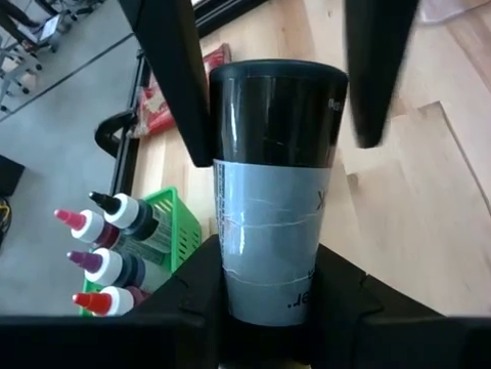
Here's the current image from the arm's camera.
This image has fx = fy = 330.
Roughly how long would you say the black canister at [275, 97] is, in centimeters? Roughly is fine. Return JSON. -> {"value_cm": 6}
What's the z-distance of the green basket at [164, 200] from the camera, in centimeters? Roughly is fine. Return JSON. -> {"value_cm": 33}
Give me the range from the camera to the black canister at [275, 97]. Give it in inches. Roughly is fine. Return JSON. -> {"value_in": 3}
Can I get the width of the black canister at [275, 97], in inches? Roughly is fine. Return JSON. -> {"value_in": 1}
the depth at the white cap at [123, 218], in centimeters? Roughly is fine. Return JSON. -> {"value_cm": 28}
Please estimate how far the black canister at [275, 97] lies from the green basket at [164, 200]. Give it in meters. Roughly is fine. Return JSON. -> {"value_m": 0.27}
